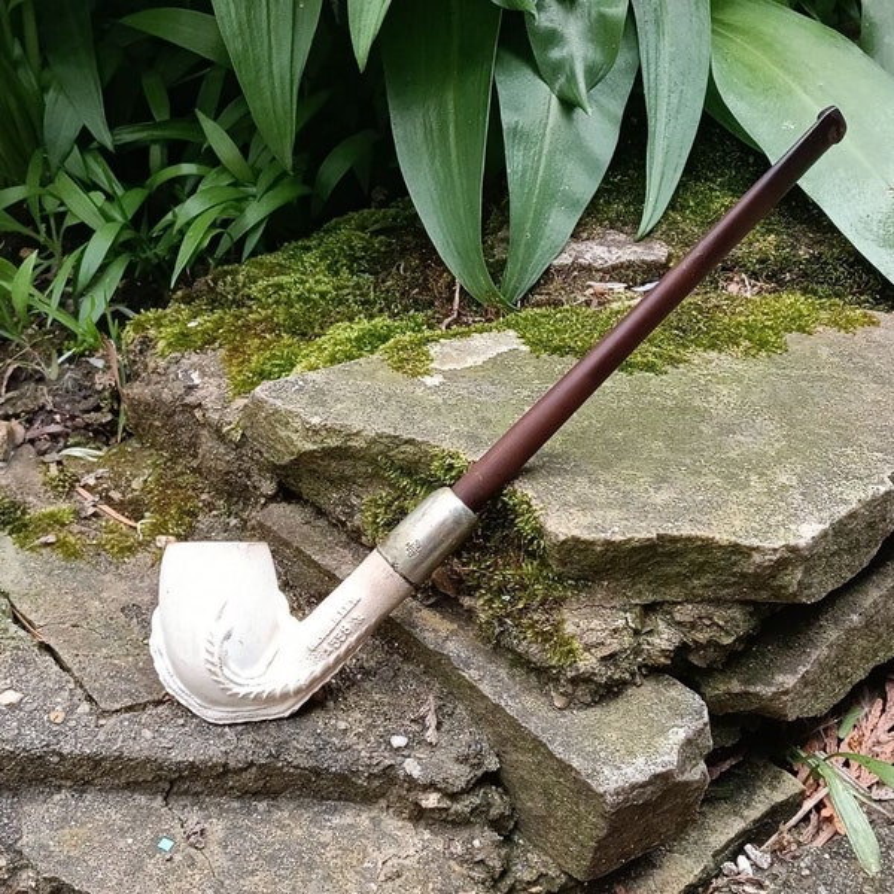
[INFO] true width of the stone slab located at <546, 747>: 1.6 in.
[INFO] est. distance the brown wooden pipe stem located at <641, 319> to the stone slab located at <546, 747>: 3.8 in.
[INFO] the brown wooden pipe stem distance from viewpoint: 14.9 in.
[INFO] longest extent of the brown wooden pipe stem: 4.7 in.
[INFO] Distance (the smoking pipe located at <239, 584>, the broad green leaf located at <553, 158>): 6.4 in.
